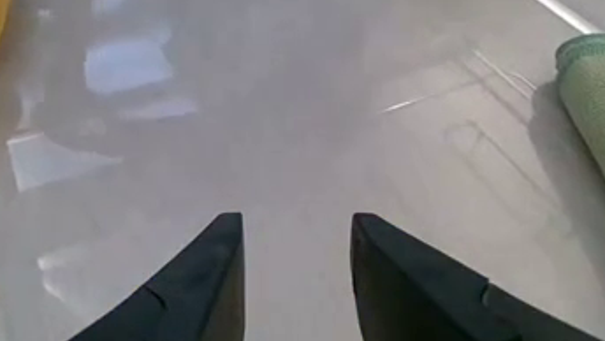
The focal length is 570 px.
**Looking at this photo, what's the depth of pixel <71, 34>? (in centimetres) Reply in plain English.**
30.4 cm from the camera.

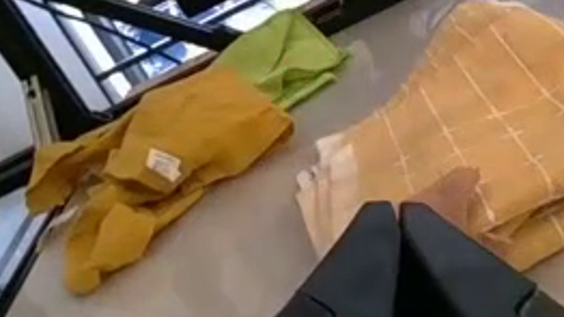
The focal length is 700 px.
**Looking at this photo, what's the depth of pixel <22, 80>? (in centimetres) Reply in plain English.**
80.3 cm from the camera.

